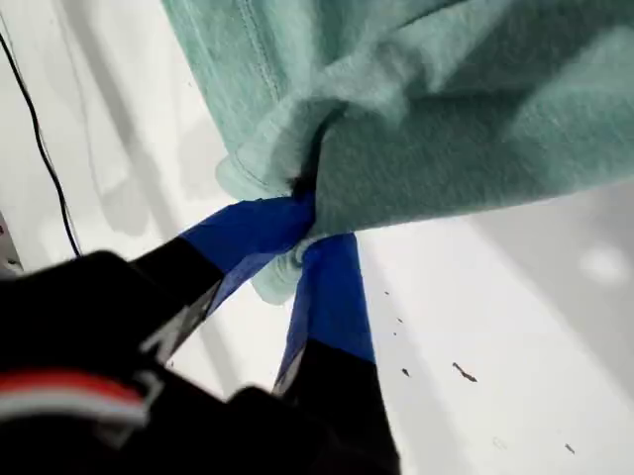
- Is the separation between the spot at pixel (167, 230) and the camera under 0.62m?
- Yes
